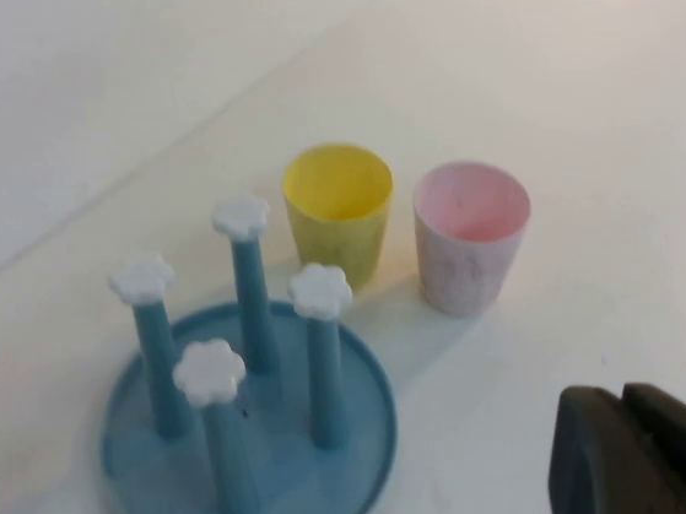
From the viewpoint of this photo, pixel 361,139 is 0.684 meters away.
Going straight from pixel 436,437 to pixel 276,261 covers 0.192 meters.
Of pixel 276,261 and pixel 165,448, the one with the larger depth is pixel 276,261.
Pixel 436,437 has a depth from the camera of 0.480 meters.
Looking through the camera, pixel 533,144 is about 0.674 meters away.
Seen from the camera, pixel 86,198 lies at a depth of 0.623 meters.
